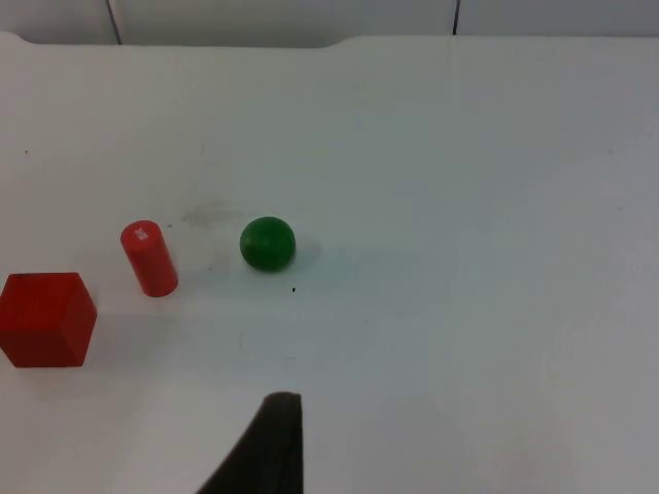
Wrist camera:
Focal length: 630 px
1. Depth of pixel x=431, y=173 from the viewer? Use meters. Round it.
0.58 m
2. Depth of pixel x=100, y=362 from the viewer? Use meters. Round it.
0.46 m
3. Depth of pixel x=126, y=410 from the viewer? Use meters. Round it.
0.43 m
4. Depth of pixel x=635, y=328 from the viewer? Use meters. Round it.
0.46 m
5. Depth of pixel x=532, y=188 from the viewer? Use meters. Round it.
0.57 m
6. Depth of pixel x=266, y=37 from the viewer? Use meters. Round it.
0.76 m
